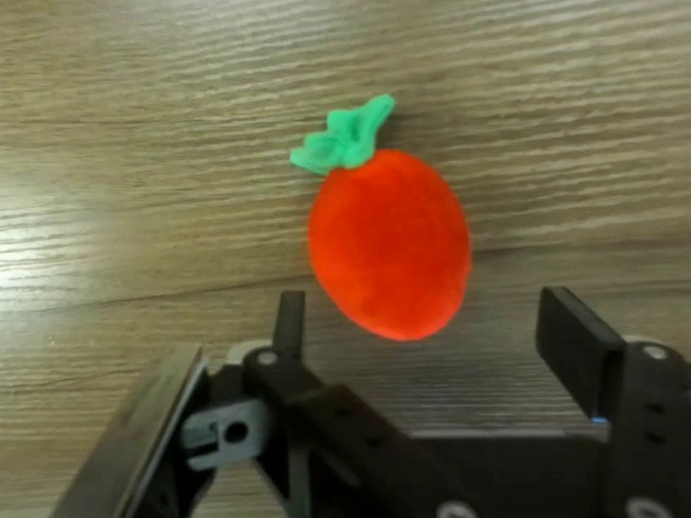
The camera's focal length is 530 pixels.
- What is the distance between the camera and the toy near <392, 244>? I need it in millimetres. Roughly is fine. Just the number.
= 172
- What is the distance between the camera and the spot at pixel <254, 209>? I need it in millimetres. Roughly is fine. Just the number.
= 201
- What is the distance between the camera and the spot at pixel <175, 113>? I need it in millimetres. Roughly is fine. Just the number.
= 190
- What is the distance between the camera and the spot at pixel <50, 285>? I need it in millimetres. Roughly is fine. Just the number.
= 217
- What is the distance between the camera and the spot at pixel <373, 83>? I need it in millimetres. Roughly is fine. Just the number.
= 182
- What is the distance between the camera and the spot at pixel <442, 239>? I need it in millimetres. Roughly is fine. Just the number.
= 173
- Quick one: depth of the spot at pixel <193, 52>? I need it in millimetres. Roughly is fine. Just the number.
= 183
